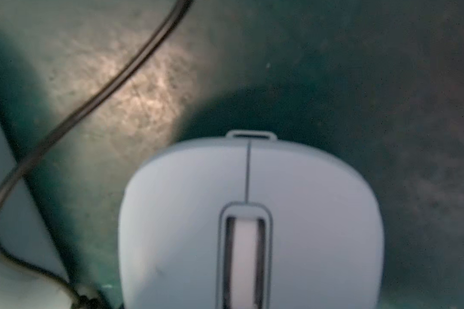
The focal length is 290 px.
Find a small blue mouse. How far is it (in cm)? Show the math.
Location: (249, 247)
Edges: (120, 268), (382, 268)
Size in pixels = 382 - 120 = 262 px
Real size ≈ 5.7 cm
Distance = focal length × real size / size in pixels = 290 × 5.7 / 262 = 6.3 cm
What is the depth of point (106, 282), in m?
0.109
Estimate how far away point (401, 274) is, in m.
0.092
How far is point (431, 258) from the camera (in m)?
0.088
